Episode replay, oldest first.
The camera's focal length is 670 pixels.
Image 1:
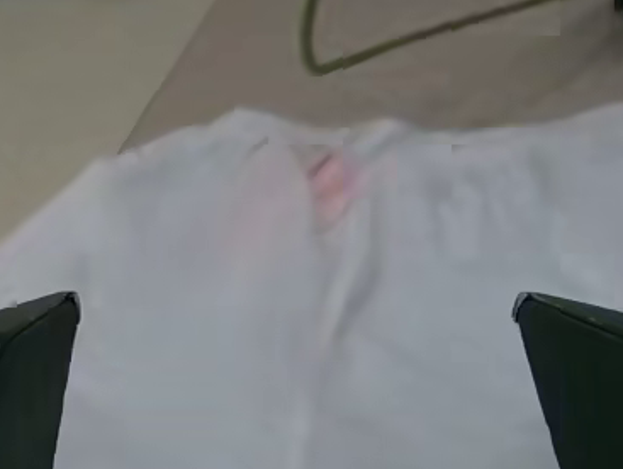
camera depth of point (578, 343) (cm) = 9.1
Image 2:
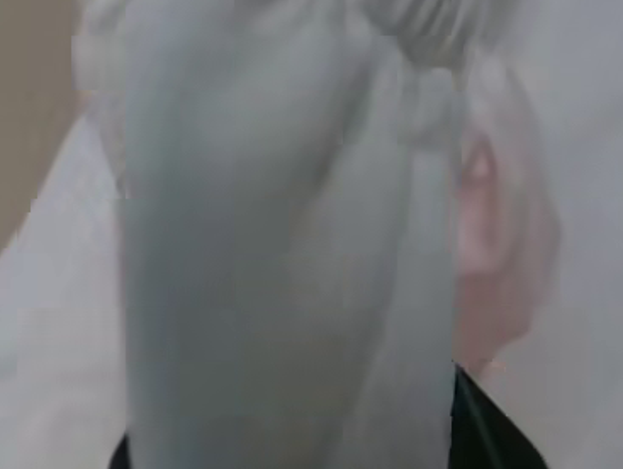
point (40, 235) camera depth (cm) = 24.7
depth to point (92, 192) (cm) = 25.2
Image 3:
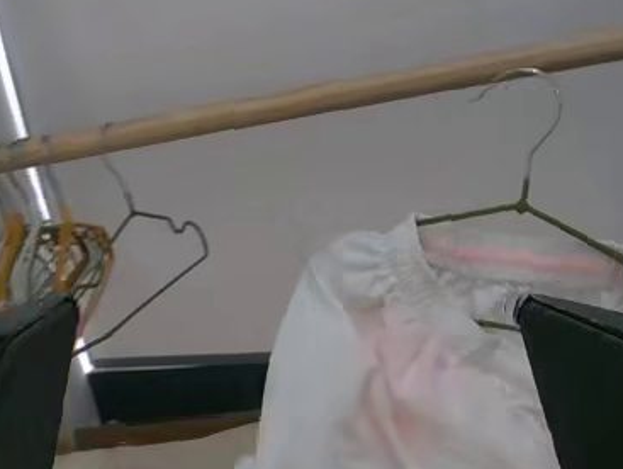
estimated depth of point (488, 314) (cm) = 43.4
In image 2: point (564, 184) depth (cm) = 21.9
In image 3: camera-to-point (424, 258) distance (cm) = 42.8
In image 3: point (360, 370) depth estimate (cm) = 41.7
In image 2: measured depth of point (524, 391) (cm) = 17.9
